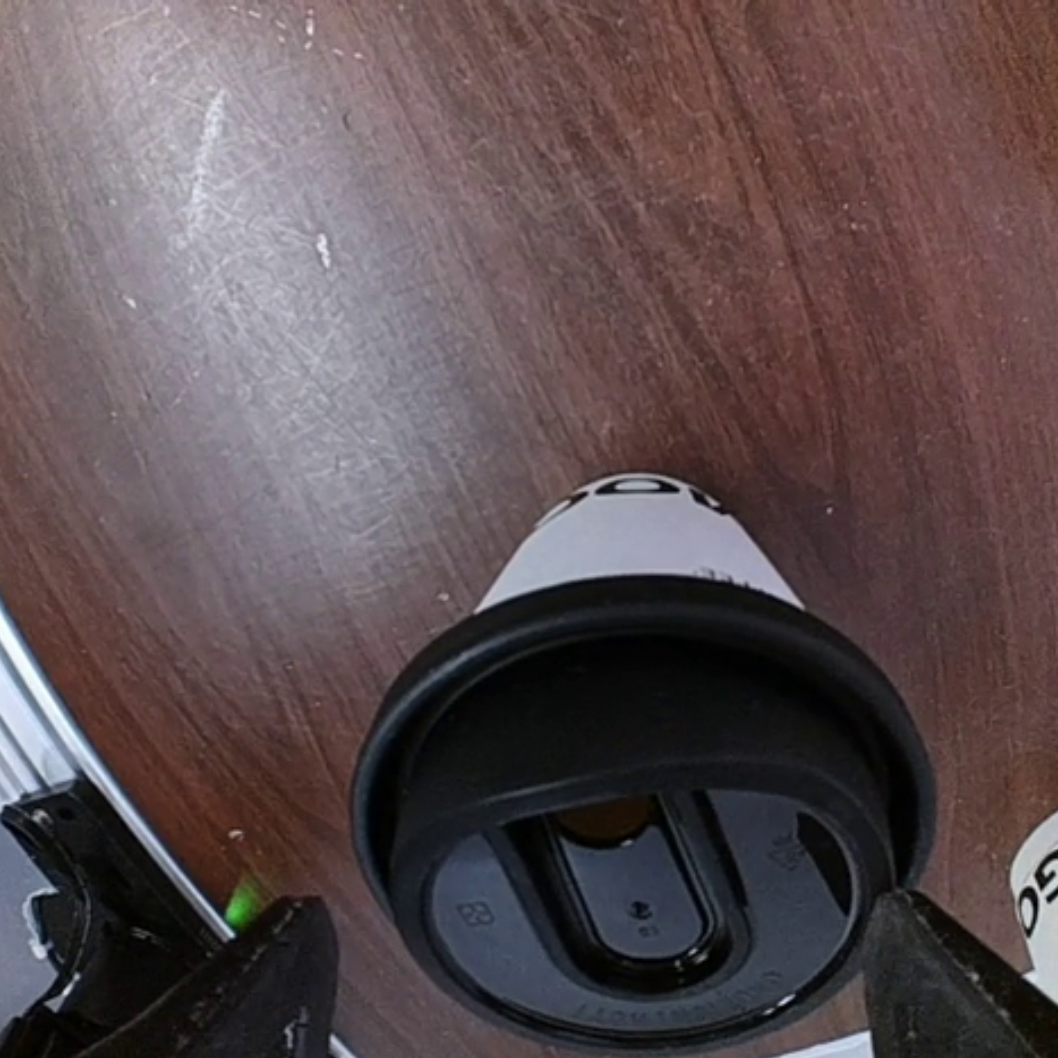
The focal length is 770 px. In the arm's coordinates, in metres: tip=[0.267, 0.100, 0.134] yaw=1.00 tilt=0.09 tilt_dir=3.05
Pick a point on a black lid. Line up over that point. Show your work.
Black lid: pixel (739, 760)
Going straight down, the gripper lands at: (601, 919)
Offset right in the picture ≈ 0.016 m
Offset up in the picture ≈ 0.031 m
Picture right, in the arm's axes = (cos(yaw), sin(yaw)) = (cos(1.00), sin(1.00)) = (0.540, 0.841)
Picture up, in the arm's axes = (-sin(yaw), cos(yaw)) = (-0.841, 0.540)
Move = offset right · picture right + offset up · picture up = 0.016 · (0.540, 0.841) + 0.031 · (-0.841, 0.540) = (-0.017, 0.030) m
Target = tip + move = (0.267, 0.100) + (-0.017, 0.030) = (0.250, 0.130) m
Distance to move = √((-0.017)² + 0.030²) = 0.034 m
Lined up already (within 0.02 m)? 0.034 ≥ 0.02, so no
